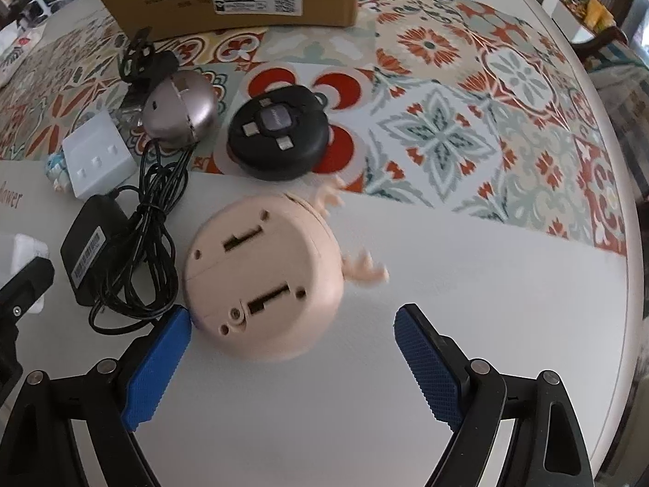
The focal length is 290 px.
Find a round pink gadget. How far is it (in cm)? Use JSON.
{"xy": [265, 267], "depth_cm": 10.4}
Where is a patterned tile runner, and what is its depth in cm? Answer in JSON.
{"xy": [455, 107], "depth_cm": 15.5}
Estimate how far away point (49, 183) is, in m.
0.19
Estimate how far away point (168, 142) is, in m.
0.16
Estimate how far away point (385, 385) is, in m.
0.12
